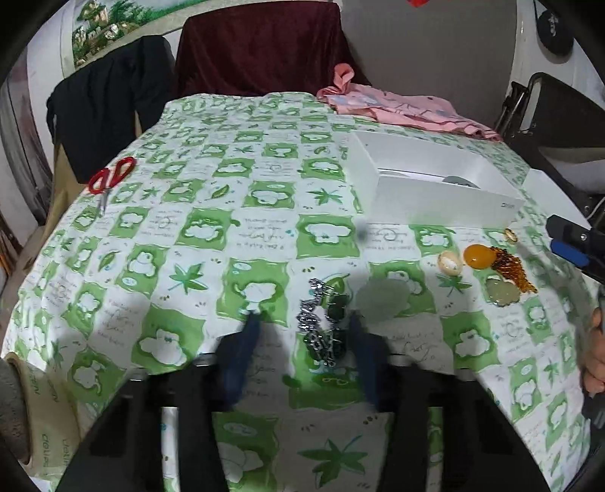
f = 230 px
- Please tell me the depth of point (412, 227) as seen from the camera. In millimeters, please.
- about 182 mm
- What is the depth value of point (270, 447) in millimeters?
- about 81 mm
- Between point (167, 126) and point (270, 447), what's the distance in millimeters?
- about 537 mm
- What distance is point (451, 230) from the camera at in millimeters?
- about 182 mm
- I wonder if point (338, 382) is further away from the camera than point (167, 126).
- no
